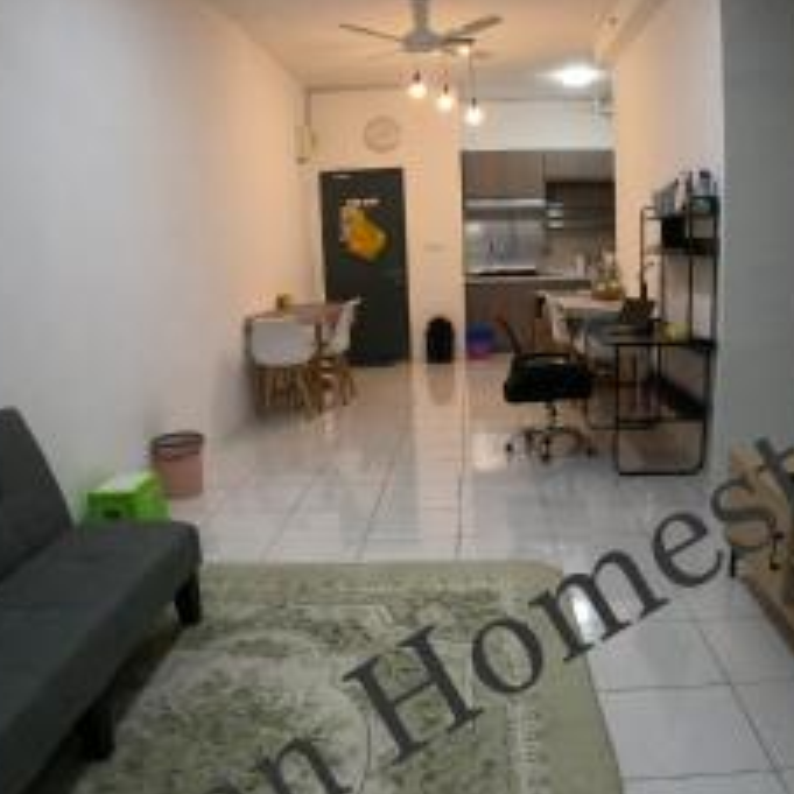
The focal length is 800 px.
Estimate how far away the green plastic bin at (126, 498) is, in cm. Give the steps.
Endpoints: (84, 507), (166, 498)
Physical size ≈ 36.2 cm
Apparent size = √((166 - 84)² + (507 - 498)²) = 82 px
Distance = focal length · physical size / apparent size = 800 · 36.2 / 82 = 353.2 cm
